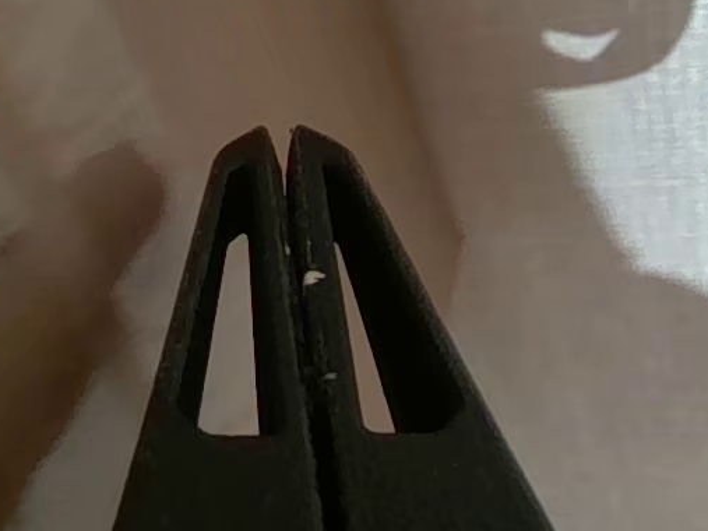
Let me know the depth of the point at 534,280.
It's roughly 25.5cm from the lens.

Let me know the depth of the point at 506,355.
It's roughly 28.3cm from the lens.

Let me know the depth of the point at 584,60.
It's roughly 19.7cm from the lens.

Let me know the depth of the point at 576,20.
It's roughly 19.0cm from the lens.

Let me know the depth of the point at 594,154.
It's roughly 21.5cm from the lens.

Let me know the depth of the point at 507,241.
It's roughly 24.6cm from the lens.

